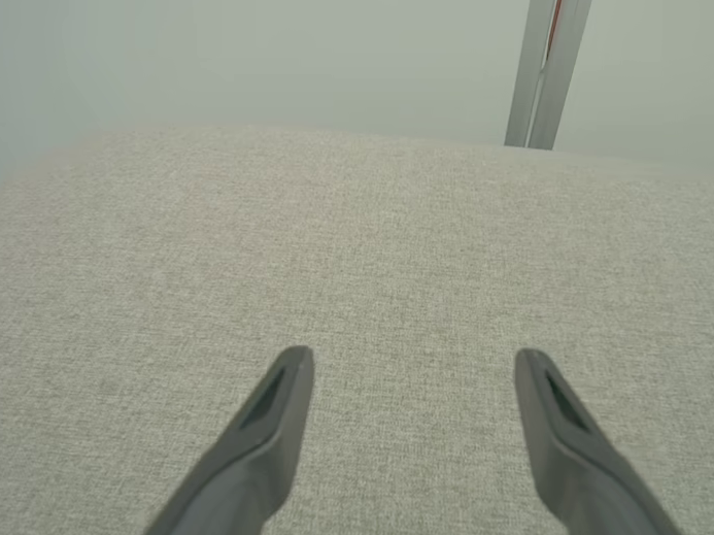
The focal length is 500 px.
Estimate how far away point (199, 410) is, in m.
0.20
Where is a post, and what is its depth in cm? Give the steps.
Pixel: (554, 68)
Edge pixels: (519, 57), (573, 68)
Size in pixels = √((573 − 519)² + (68 − 57)²) = 55 px
Physical size ≈ 7.6 cm
Depth = focal length × physical size ÷ size in pixels = 500 × 7.6 ÷ 55 = 69.1 cm
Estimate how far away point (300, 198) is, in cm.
32.8
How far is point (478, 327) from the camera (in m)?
0.24
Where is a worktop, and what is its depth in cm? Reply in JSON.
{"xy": [399, 252], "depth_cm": 28.4}
